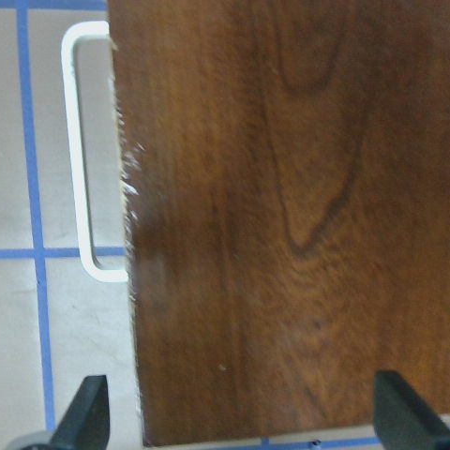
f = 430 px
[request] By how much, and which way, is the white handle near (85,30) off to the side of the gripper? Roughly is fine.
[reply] left by 0.09 metres
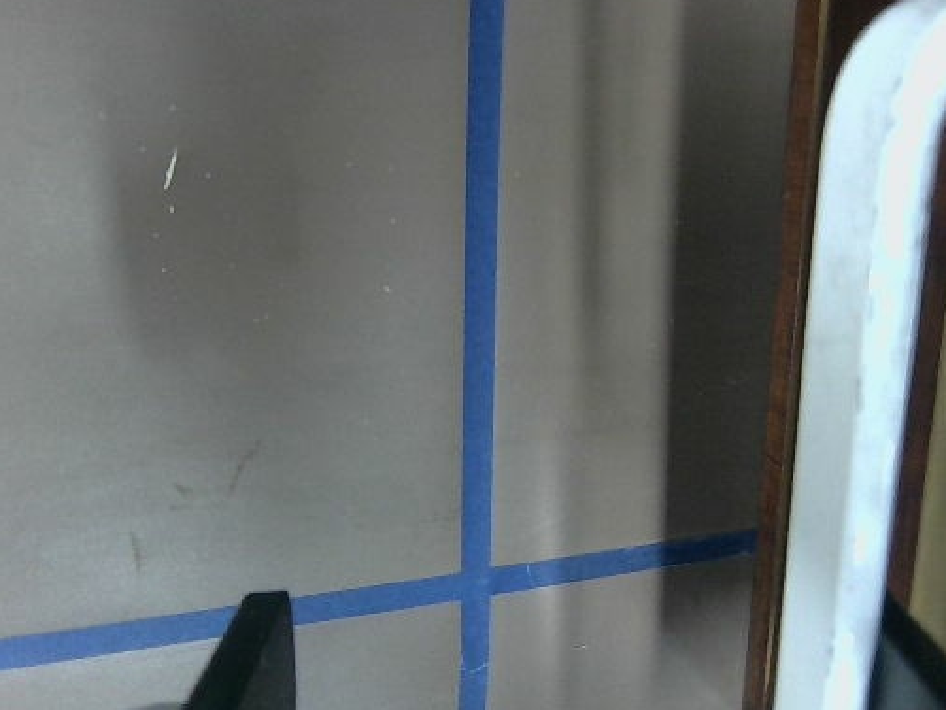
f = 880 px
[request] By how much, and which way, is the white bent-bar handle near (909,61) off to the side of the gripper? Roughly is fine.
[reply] right by 0.05 metres
